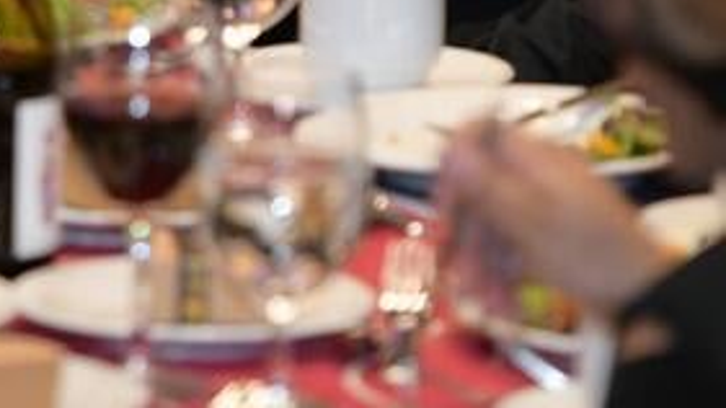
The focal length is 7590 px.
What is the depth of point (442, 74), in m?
4.588
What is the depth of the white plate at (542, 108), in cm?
440.4
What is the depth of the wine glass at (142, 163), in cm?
395.2
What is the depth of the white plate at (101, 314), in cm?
386.2
